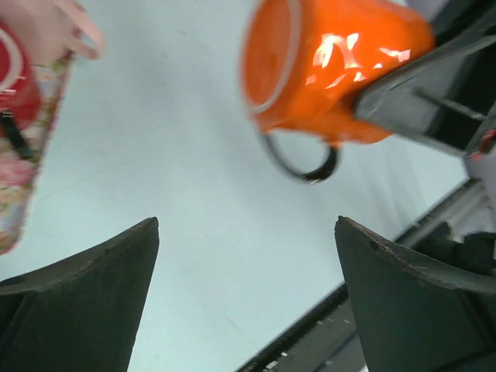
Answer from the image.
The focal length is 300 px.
If the red ceramic mug near (19, 91) were shoved to the left across the picture, would it head toward the middle or the edge? Answer: the edge
Suppose the lens is sharp at the distance of the red ceramic mug near (19, 91). Is the glossy orange ceramic mug near (314, 52) blurry from being behind the focus or in front of the focus? Answer: in front of the focus
Reading the scene right to left like a line of text, which comes first, the red ceramic mug near (19, 91) or the glossy orange ceramic mug near (314, 52)? Answer: the glossy orange ceramic mug
As the wrist camera sees it, which direction, right or left, brings the gripper toward contact with the pink mug near (43, 25)? Answer: left
Suppose the frame were flipped horizontally; would the glossy orange ceramic mug near (314, 52) then be leftward of the pink mug near (43, 25)? Answer: yes
